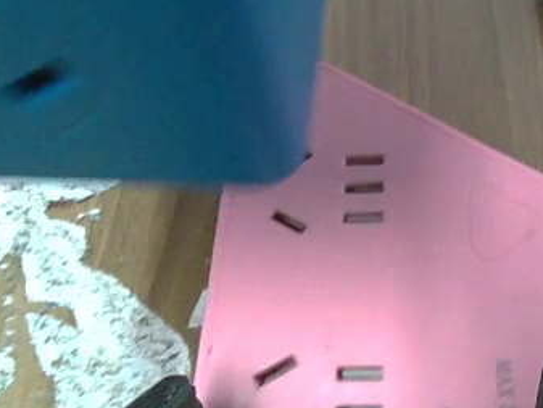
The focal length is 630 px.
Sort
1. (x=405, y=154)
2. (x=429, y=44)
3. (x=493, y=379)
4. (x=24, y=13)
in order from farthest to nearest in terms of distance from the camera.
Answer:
(x=429, y=44)
(x=405, y=154)
(x=493, y=379)
(x=24, y=13)

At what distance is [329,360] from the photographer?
0.105 meters

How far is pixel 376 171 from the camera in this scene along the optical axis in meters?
0.121

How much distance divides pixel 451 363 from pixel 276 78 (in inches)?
2.50

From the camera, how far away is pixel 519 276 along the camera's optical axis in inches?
4.10

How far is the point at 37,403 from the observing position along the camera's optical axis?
130 millimetres

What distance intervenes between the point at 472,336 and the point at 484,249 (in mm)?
16

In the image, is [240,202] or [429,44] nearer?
[240,202]

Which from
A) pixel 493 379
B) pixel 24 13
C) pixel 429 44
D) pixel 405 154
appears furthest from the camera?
pixel 429 44

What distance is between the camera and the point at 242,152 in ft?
0.212

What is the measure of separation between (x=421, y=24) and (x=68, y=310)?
134mm

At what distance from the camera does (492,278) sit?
10.5cm

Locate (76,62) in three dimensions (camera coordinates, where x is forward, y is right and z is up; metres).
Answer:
(0.056, -0.016, 0.012)

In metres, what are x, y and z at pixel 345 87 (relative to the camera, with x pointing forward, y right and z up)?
(0.133, 0.016, 0.025)

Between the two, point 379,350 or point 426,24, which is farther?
point 426,24

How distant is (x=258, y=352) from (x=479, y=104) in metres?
0.117

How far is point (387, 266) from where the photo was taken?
11.1 cm

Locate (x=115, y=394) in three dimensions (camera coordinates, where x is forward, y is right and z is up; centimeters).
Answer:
(13.3, -3.1, -3.8)

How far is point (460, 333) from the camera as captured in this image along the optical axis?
102 millimetres

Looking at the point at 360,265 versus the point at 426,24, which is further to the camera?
the point at 426,24

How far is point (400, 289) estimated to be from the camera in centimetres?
10.8

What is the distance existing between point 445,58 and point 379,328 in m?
0.116
